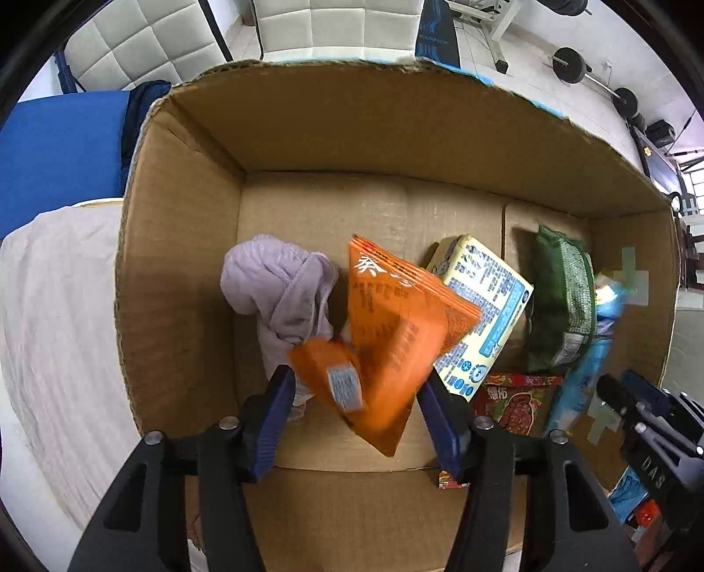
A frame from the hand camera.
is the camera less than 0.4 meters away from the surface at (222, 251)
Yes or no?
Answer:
Yes
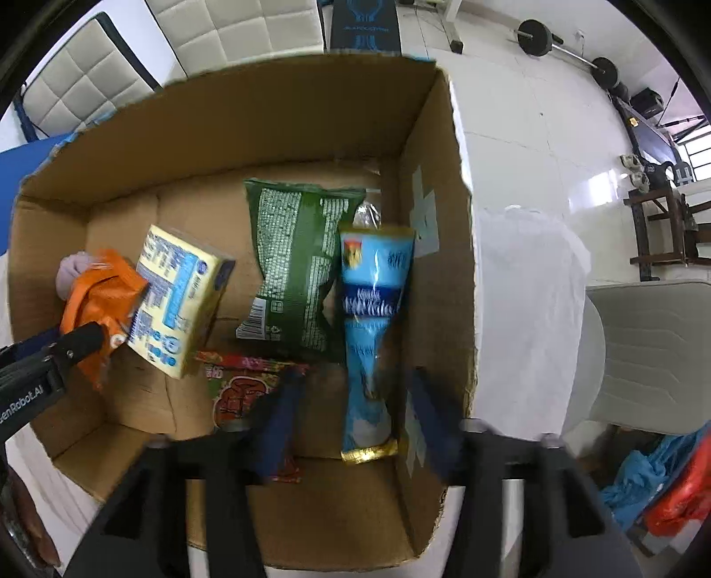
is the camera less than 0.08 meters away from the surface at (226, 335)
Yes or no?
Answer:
No
